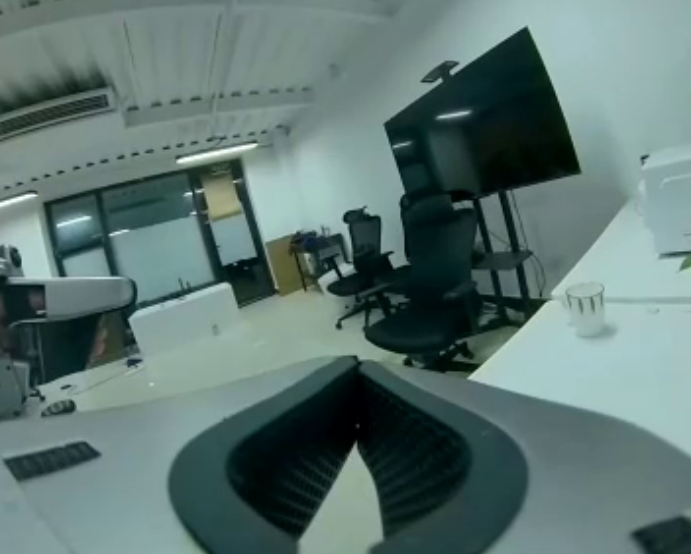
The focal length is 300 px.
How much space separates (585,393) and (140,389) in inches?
146.26

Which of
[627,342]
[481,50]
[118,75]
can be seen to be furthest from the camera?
[118,75]

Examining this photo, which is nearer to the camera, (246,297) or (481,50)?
(481,50)

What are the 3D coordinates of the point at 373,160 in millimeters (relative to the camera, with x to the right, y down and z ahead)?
(303, -1253, 2996)

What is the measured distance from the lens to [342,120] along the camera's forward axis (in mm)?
3241

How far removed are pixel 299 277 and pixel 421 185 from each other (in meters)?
3.659

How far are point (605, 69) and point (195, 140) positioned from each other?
5.020 meters

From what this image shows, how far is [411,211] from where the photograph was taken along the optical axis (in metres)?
1.867

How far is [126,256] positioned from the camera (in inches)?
163.91

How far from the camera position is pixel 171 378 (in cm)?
299.5

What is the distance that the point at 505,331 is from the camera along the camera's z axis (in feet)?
6.390

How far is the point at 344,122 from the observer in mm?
3210

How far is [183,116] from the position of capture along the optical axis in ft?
9.640

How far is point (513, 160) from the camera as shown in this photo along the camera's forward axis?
126.0cm

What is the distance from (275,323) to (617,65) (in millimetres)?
4169

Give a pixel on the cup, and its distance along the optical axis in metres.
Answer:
[585, 305], 0.480 metres

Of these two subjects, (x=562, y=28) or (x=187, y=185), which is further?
(x=187, y=185)

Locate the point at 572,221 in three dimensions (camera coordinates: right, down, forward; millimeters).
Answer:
(1408, -297, 1527)
